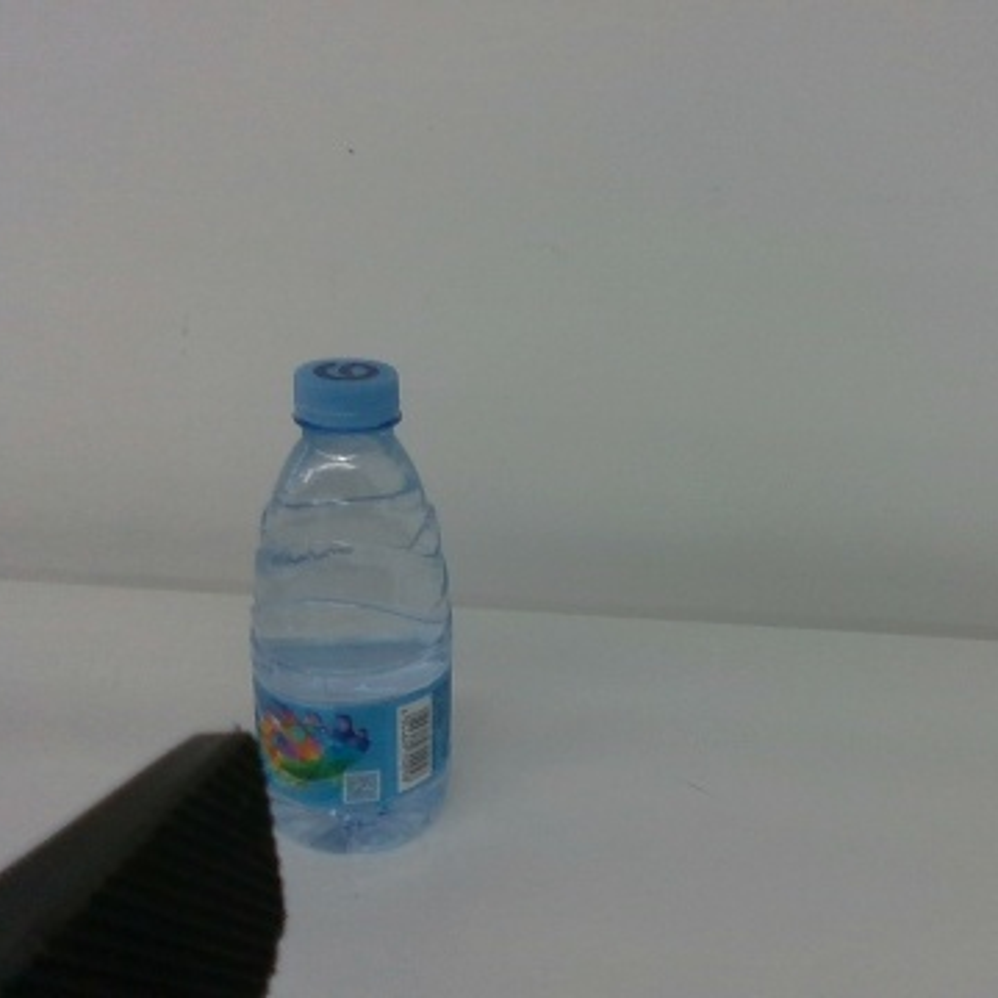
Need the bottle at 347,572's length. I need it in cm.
16.7
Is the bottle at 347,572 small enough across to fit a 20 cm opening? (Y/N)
Y.
